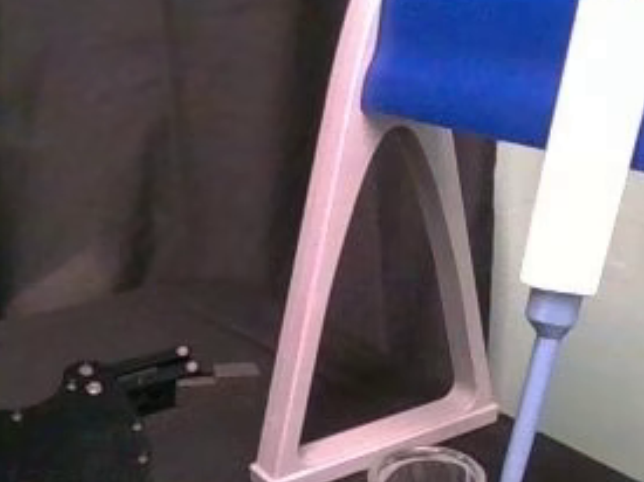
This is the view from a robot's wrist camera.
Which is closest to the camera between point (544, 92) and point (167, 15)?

point (544, 92)

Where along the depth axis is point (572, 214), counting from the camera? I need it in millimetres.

315mm

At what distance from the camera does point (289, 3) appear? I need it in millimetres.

805mm

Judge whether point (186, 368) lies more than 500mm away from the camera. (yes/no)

no

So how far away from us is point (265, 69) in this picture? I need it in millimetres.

814mm

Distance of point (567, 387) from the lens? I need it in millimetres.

954mm

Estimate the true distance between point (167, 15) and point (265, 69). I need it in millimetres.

98mm

